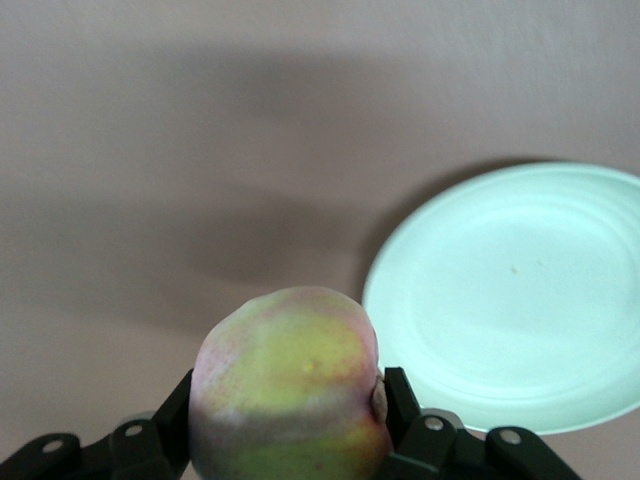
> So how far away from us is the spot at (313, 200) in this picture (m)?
It's about 0.274 metres away.
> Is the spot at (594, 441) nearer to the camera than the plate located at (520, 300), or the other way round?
That would be the plate located at (520, 300).
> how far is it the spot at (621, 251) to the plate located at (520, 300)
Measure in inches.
Around 2.7 inches.
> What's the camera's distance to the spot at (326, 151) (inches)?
The depth is 10.1 inches.
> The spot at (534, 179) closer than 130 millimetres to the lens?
no
